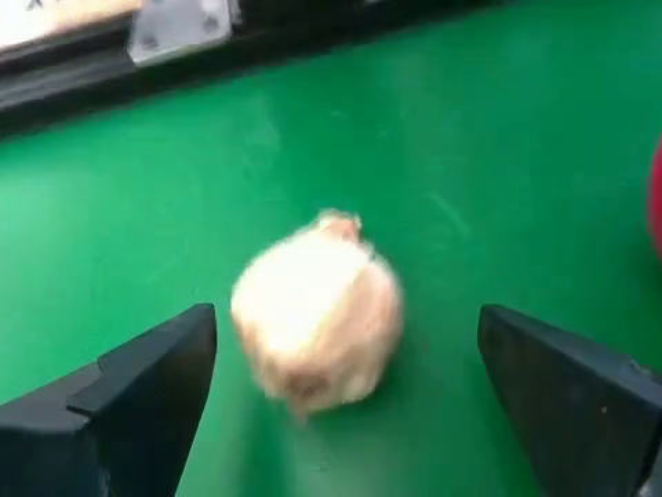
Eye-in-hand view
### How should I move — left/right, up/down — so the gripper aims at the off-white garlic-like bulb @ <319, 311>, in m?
0.009 m to the left, 0.010 m up

